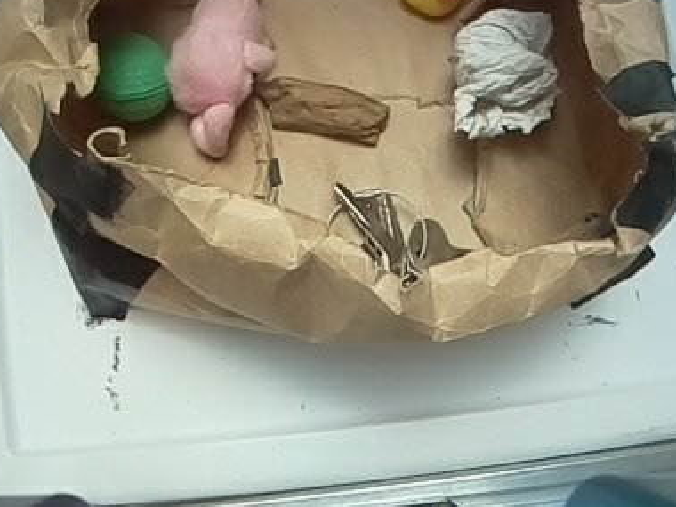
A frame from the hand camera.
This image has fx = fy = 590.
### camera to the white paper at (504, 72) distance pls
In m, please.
0.273 meters

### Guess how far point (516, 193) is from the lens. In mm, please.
296 millimeters

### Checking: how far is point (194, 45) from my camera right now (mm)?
278 millimeters

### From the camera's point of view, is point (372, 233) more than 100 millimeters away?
yes

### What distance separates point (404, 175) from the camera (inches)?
11.8 inches

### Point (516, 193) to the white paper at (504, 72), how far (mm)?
58 millimeters

